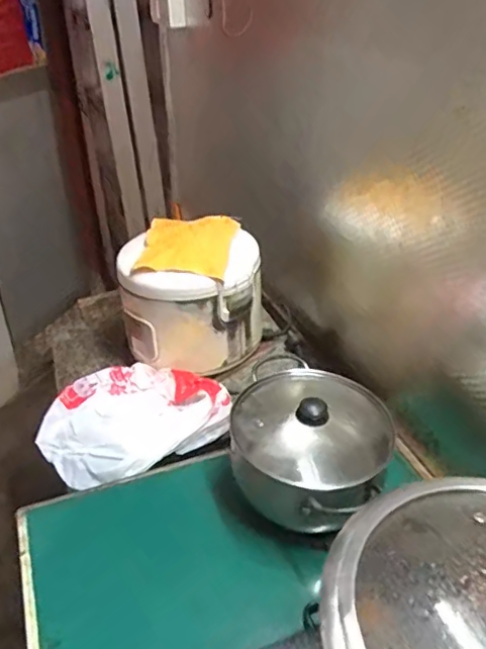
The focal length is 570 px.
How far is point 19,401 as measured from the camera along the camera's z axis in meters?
2.196

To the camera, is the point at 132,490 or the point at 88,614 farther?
the point at 132,490

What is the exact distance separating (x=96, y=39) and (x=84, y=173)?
0.741m

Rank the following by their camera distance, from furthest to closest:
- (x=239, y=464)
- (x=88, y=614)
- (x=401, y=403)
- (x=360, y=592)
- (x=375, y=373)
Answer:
1. (x=375, y=373)
2. (x=401, y=403)
3. (x=239, y=464)
4. (x=88, y=614)
5. (x=360, y=592)

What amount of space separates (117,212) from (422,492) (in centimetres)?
233.9

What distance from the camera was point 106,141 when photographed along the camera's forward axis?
85.19 inches

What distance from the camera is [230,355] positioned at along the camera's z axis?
3.613ft

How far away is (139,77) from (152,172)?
393mm

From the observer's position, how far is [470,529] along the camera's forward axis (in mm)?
460

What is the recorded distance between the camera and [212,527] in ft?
2.697

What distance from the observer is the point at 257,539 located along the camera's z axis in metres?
0.804

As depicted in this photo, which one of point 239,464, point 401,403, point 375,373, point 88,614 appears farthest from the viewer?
point 375,373

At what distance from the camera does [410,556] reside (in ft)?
1.451

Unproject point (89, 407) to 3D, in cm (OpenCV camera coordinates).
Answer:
(-28.0, 15.1, 103.8)

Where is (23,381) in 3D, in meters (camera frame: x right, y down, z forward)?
(-0.978, 0.253, 2.531)

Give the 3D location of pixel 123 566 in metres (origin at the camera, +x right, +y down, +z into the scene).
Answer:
(-0.160, 0.322, 0.773)

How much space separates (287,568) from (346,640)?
0.375 m

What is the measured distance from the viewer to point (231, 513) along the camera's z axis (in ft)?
2.748

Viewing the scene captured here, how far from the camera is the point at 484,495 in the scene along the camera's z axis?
0.496 meters

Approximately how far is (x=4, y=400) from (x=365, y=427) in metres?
1.820

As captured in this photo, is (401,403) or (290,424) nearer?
(290,424)

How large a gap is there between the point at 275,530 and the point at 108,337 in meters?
0.618

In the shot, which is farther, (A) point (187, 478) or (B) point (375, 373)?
(B) point (375, 373)
